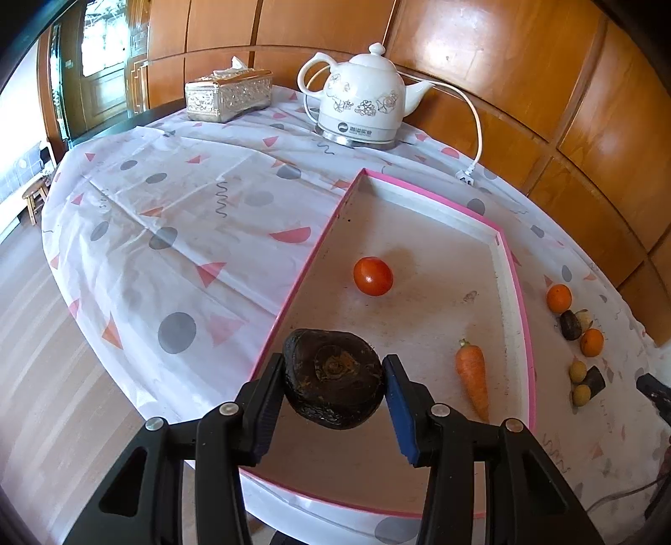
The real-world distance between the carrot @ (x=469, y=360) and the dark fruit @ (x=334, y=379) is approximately 4.5 inches.
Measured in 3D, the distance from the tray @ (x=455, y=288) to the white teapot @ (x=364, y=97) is 12.6 inches.
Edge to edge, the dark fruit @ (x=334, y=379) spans 1.6 inches.
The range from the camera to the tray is 8.8 inches.
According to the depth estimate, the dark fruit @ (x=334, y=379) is 3.9 inches from the camera.
